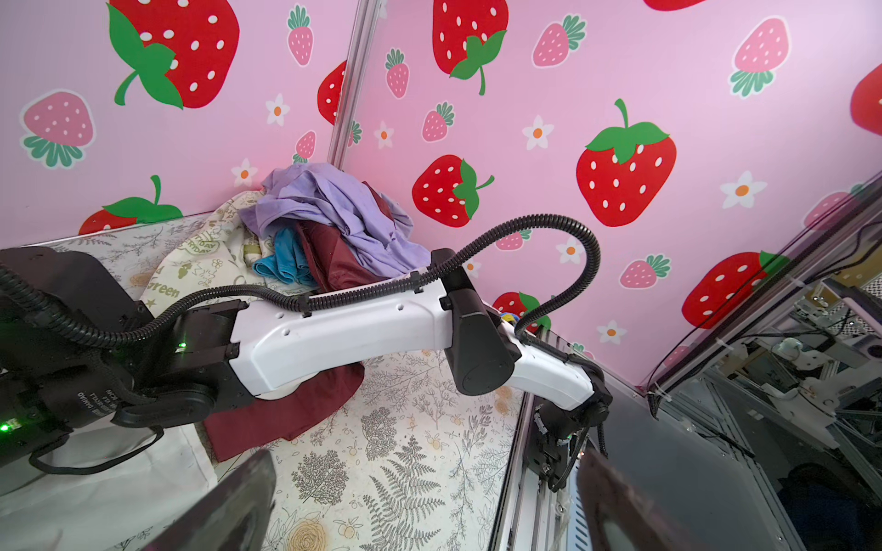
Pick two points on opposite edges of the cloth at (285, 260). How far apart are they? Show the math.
Real size ≈ 8.7 cm
Endpoints: (256, 272), (304, 254)
Size in pixels = √((304 − 256)² + (272 − 254)²) = 51 px
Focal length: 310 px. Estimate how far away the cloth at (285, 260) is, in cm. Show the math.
Depth = focal length × real size ÷ size in pixels = 310 × 8.7 ÷ 51 = 52.9 cm
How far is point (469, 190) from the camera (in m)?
0.745
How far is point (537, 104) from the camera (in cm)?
62.5
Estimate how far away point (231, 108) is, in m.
0.586
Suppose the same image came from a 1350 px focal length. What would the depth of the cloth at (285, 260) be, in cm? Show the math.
Depth = focal length × real size ÷ size in pixels = 1350 × 8.7 ÷ 51 = 230.3 cm
